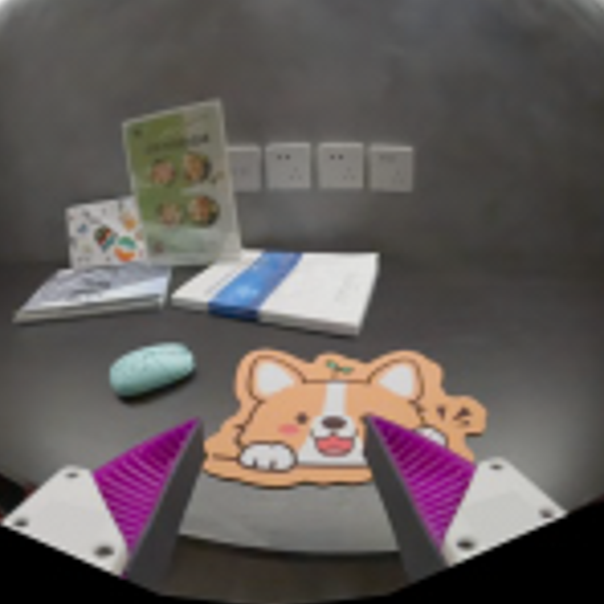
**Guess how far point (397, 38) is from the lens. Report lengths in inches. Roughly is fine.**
That's 21 inches.

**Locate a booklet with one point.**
(95, 291)

